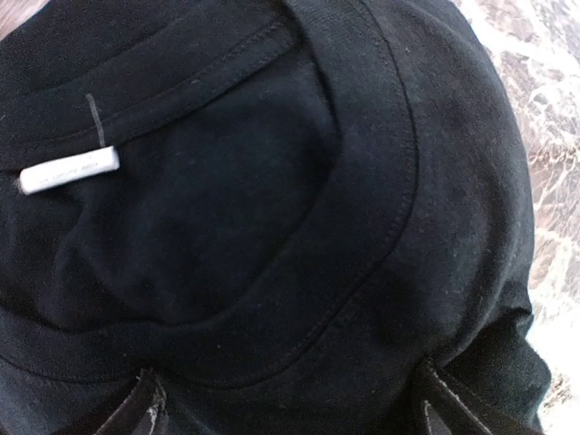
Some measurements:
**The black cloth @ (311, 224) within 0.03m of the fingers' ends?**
No.

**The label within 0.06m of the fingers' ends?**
No.

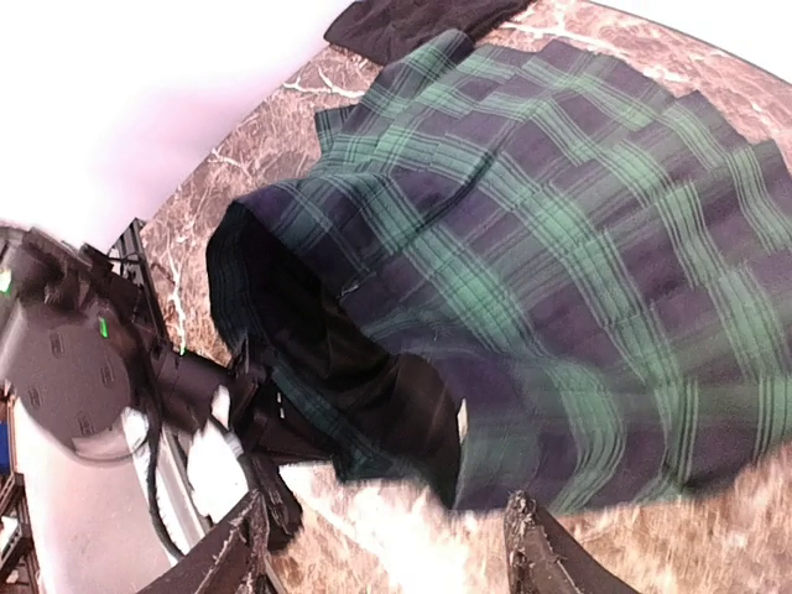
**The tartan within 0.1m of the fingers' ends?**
No.

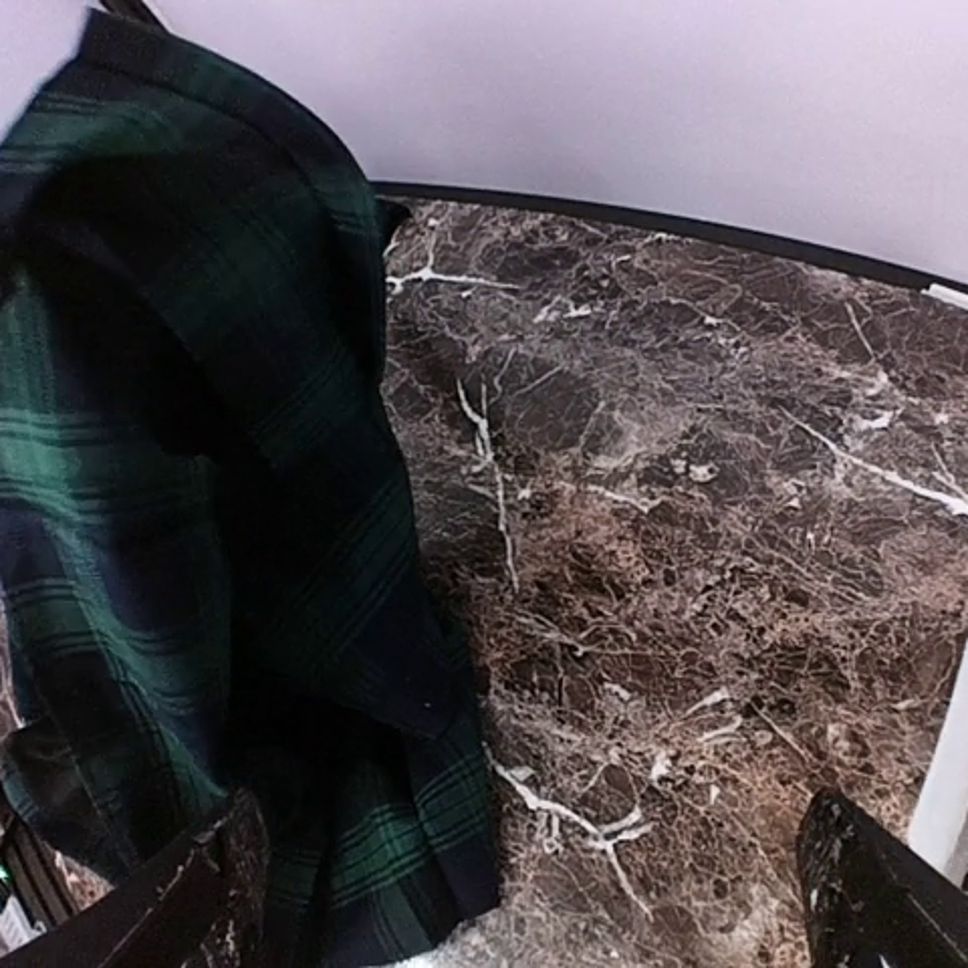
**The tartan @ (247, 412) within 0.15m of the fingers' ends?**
No.

